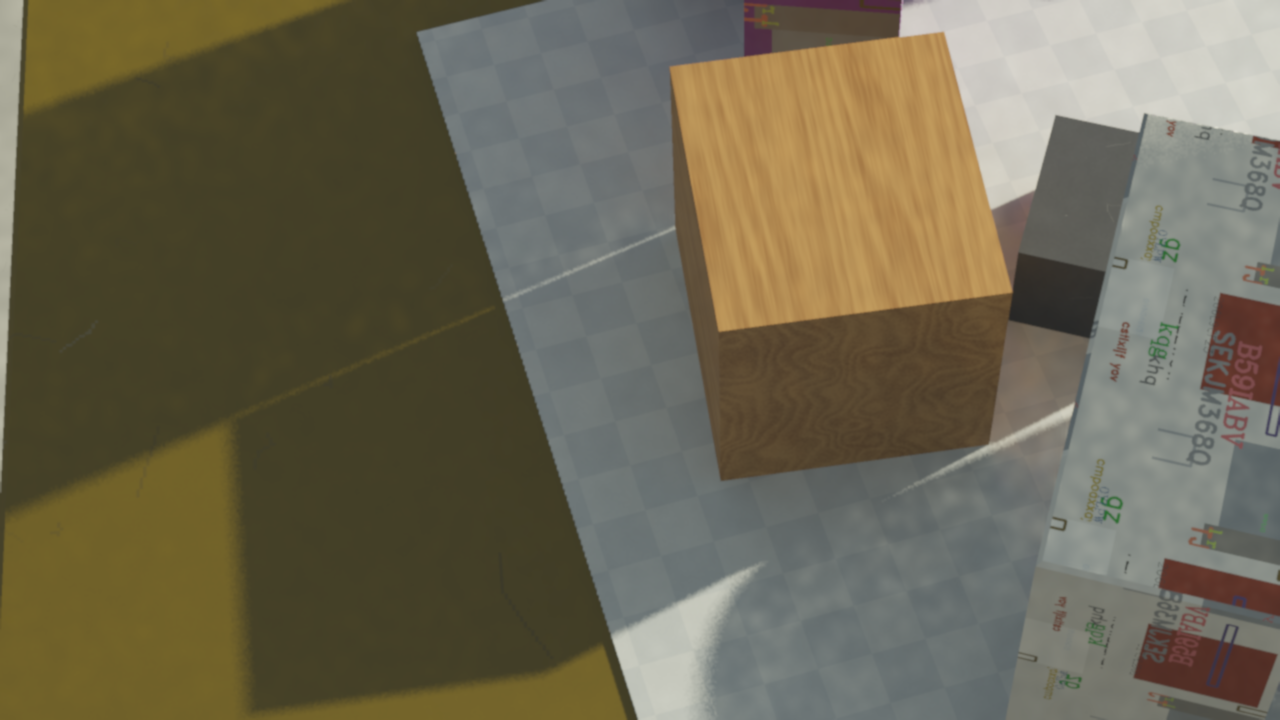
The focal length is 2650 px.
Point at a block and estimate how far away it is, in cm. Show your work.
Pixel: (837, 255)
Edge pixels: (814, 48), (870, 460)
Apparent size = √((870 - 814)² + (460 - 48)²) = 416 px
Physical size ≈ 9.6 cm
Distance from the camera = focal length · physical size / apparent size = 2650 · 9.6 / 416 = 61.2 cm
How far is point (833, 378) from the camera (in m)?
0.586
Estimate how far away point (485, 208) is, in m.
0.661
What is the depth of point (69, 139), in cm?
67.9
